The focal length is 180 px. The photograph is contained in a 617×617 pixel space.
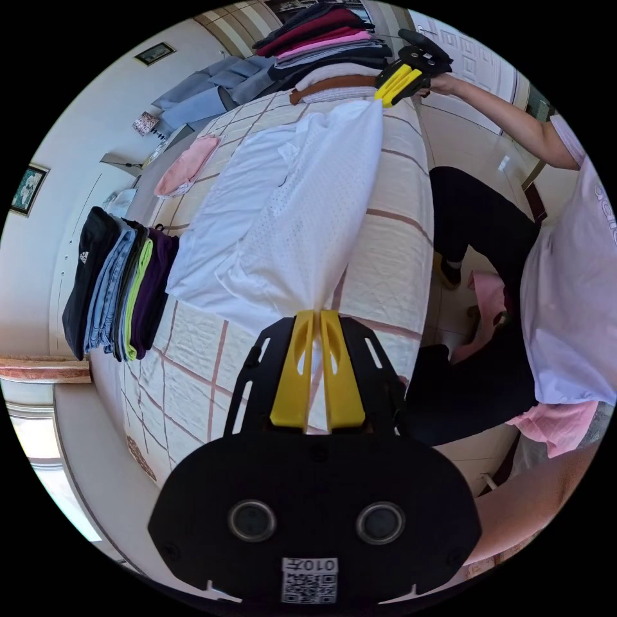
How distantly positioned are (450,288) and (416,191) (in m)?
0.65

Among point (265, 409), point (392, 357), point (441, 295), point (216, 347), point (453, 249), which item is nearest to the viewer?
point (265, 409)

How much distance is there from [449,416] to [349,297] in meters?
0.32

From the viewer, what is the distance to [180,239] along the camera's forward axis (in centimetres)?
38.5

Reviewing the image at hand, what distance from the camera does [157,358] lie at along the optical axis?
1.294 ft

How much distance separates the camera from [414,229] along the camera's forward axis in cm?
25.4

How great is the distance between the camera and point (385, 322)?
25.1 centimetres

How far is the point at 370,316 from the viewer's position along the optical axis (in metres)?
0.25

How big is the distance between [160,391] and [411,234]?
2.308 ft

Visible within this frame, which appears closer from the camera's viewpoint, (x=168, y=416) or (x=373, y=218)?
(x=373, y=218)

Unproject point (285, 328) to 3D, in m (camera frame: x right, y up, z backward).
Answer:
(-0.015, -0.008, -0.106)

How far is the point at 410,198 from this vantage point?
0.25 m

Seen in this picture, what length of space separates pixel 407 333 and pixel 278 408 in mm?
254

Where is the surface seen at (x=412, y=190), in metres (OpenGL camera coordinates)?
(0.189, 0.230, -0.256)

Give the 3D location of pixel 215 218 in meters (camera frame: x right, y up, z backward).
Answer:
(-0.229, 0.231, -0.363)

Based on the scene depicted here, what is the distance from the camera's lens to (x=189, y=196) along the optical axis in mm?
437

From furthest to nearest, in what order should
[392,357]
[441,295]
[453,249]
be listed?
[441,295] → [453,249] → [392,357]

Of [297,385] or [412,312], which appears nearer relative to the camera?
[297,385]

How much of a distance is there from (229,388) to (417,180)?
54.7 cm

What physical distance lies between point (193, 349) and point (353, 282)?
361mm

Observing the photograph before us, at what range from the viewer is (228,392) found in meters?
0.31

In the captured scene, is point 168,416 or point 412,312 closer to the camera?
point 412,312

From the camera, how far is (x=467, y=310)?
672mm
